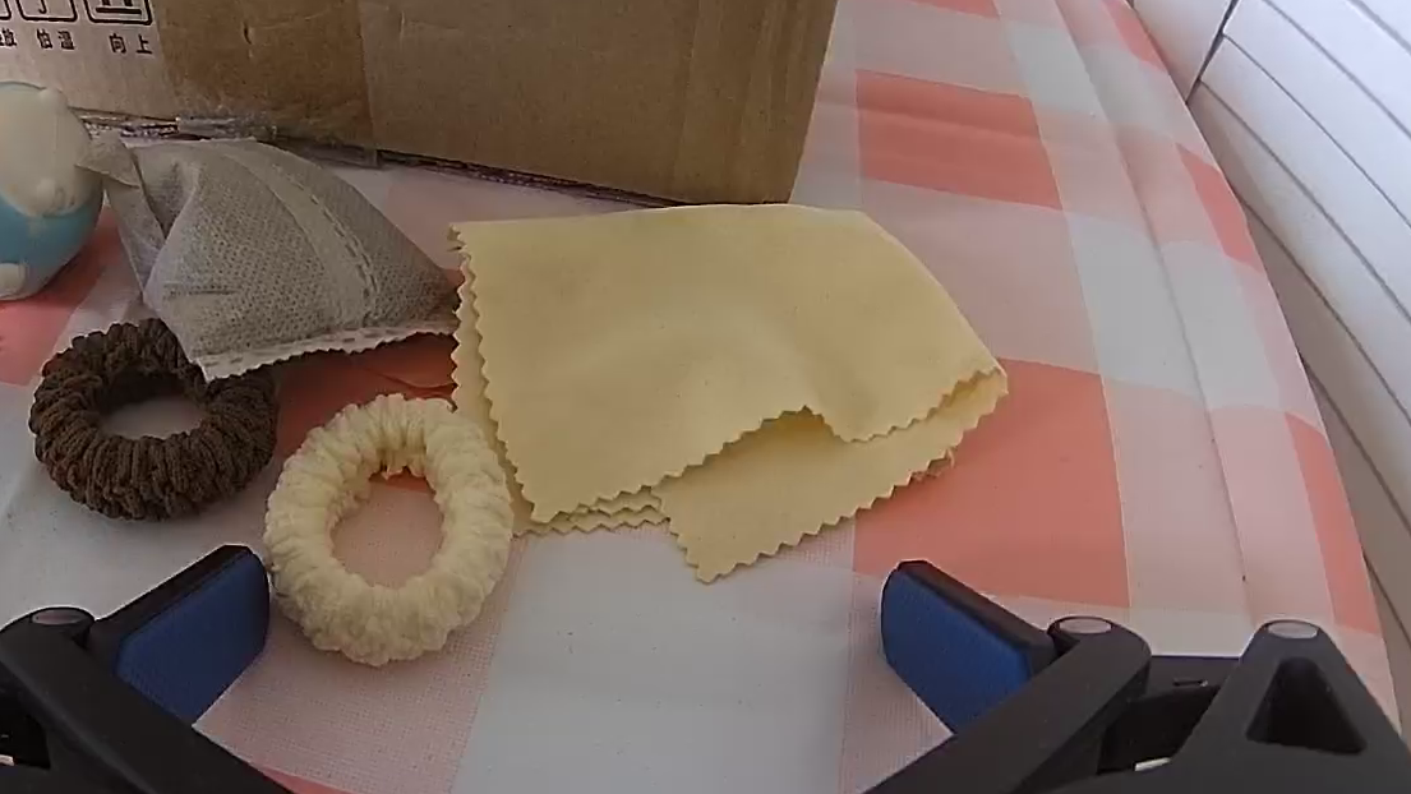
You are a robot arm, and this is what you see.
**To tow the cream scrunchie toward the nearer side edge of the picture, do you pull it left?**
yes

**Splitting the photo down the middle, which half would be wrong to throw away if the cream scrunchie is needed, right or left?**
left

